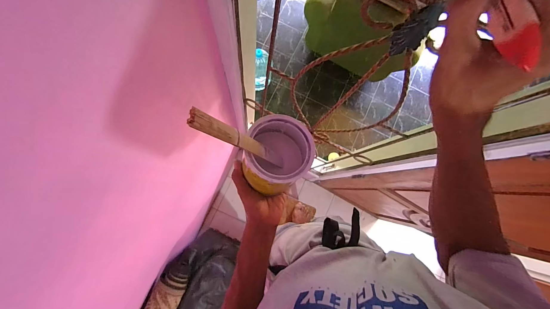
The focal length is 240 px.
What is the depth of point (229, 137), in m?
0.327
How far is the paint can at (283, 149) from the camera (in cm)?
40.2
